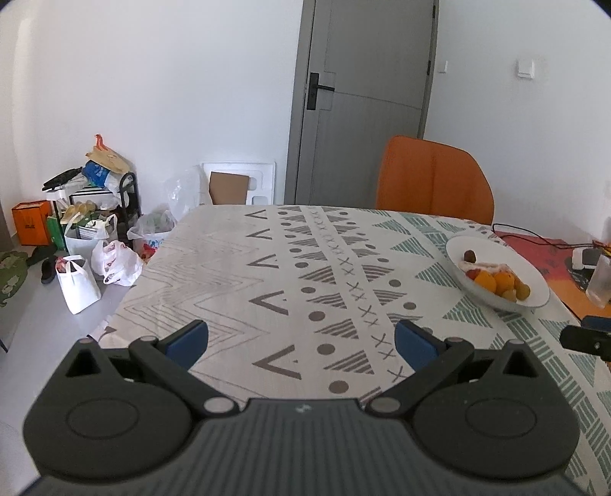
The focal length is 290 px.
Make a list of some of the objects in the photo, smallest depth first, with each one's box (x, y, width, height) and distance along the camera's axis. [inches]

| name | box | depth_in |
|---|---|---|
| orange fruit | [494, 272, 21, 24] | 13.8 |
| orange fruit | [474, 270, 23, 23] | 13.8 |
| white bowl | [446, 236, 104, 76] | 17.9 |
| brown leather chair | [376, 136, 118, 89] | 32.9 |
| white tote bag | [56, 255, 45, 59] | 42.4 |
| white plastic bag | [92, 240, 52, 46] | 48.7 |
| white plastic bag | [65, 214, 53, 46] | 49.4 |
| gray door | [296, 0, 138, 208] | 56.4 |
| white plastic bag | [127, 211, 49, 49] | 58.7 |
| white plastic bag | [163, 166, 49, 55] | 59.5 |
| black metal rack | [69, 172, 73, 76] | 60.2 |
| brown cardboard piece | [209, 172, 40, 33] | 66.1 |

